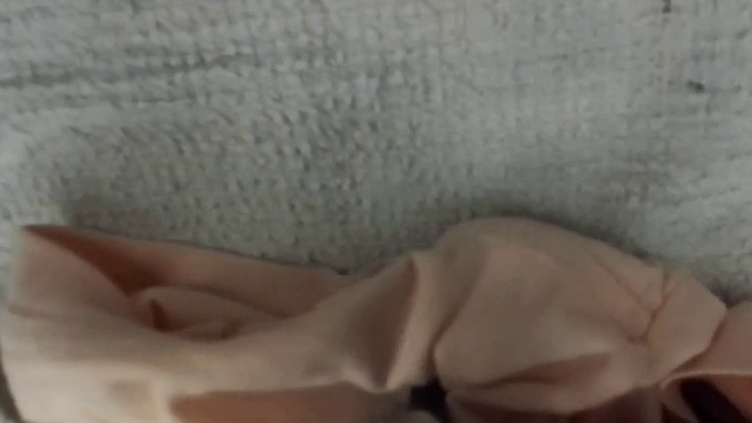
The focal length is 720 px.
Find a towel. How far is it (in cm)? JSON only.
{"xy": [210, 363], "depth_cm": 15.2}
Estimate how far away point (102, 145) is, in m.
0.16
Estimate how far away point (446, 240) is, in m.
0.15
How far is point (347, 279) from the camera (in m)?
0.17
